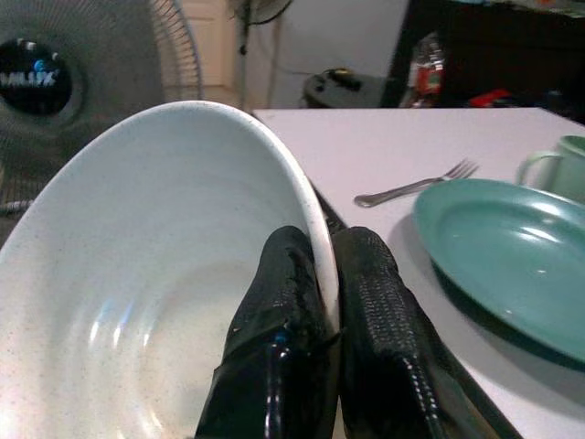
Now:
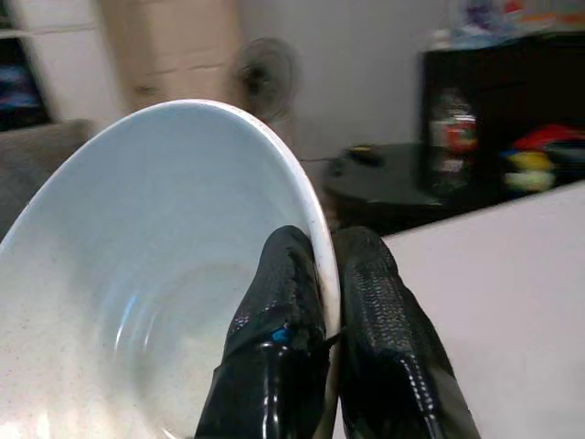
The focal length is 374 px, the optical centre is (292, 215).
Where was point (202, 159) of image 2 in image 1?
moved
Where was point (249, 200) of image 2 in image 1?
moved
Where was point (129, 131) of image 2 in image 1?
moved
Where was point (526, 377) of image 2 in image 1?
[479, 179]
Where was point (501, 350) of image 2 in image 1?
[467, 170]
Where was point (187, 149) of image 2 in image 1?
moved
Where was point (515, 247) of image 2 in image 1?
[478, 134]
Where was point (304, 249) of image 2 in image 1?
on the gripper
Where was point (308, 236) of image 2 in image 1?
on the gripper
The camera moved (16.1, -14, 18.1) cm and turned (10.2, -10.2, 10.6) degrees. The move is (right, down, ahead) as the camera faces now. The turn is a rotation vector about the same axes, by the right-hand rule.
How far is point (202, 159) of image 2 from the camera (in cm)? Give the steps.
Match in image 1: it moved, so can't triangulate
Depth ≈ 13.2 cm
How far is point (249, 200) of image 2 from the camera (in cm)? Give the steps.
Match in image 1: it moved, so can't triangulate
Depth ≈ 12.6 cm
